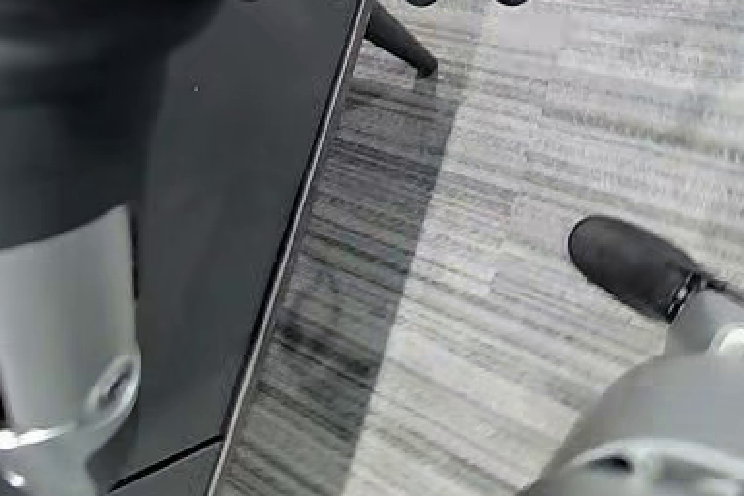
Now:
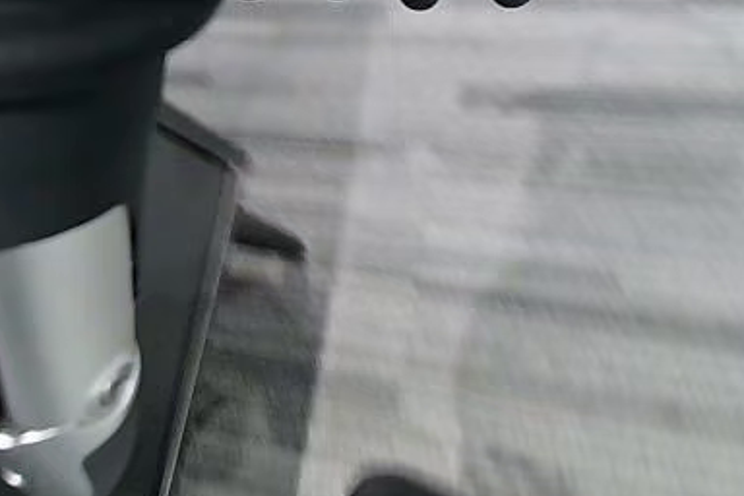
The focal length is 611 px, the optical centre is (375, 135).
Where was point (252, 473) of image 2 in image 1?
[373, 253]
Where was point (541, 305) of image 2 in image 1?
[672, 139]
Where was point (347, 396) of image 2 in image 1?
[463, 200]
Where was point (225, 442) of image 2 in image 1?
[352, 225]
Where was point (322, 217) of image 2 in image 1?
[457, 38]
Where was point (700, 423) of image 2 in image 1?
out of view
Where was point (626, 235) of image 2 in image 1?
out of view
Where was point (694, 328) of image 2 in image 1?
out of view
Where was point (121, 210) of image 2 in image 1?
on the gripper
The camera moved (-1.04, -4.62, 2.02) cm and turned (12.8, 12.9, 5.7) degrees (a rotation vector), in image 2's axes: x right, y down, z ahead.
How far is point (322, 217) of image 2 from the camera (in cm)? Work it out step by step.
In image 1: (457, 38)
Lens distortion: small
Without the rotation = (457, 38) rotated by (-12.8, -12.9, -5.7) degrees = (315, 175)
Parallax in y = 175 − 217 = -42 px
Pixels from centre = 175 − 135 = 40 px
Depth = (focal length × move down − pixels from centre × move ahead) ÷ parallax = (611 × (-4.62) − 40 × 2.02) ÷ (-42) = (-2822.82 − 80.8) ÷ (-42) = -2903.62 ÷ (-42) = 69.1 cm
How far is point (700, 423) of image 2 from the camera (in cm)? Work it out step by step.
In image 1: out of view, so can't triangulate
Depth by eye ≈ 52.0 cm
